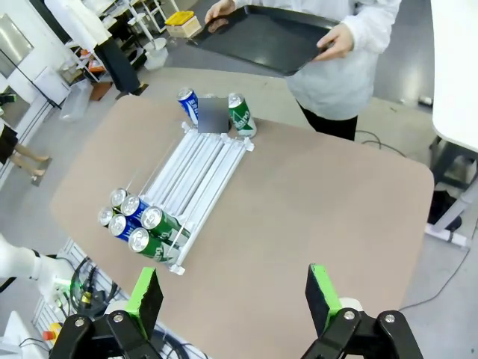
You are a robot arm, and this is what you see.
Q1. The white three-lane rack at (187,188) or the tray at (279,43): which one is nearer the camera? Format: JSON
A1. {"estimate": "tray"}

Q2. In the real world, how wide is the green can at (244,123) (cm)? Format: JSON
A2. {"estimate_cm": 5.1}

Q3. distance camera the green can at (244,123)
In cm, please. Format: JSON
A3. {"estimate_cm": 68.1}

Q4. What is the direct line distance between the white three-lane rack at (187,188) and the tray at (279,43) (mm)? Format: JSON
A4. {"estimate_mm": 439}

